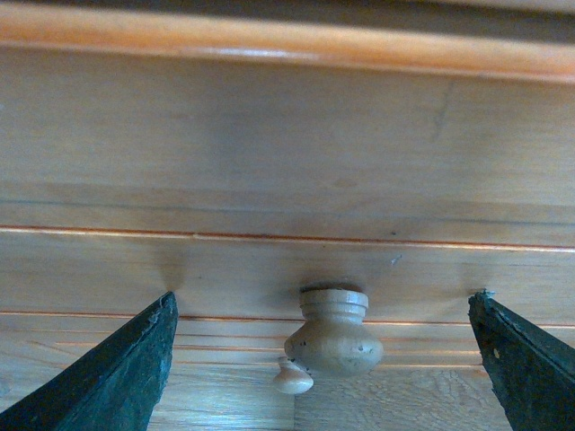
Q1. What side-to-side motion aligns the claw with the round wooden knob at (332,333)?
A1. Right: 3 mm

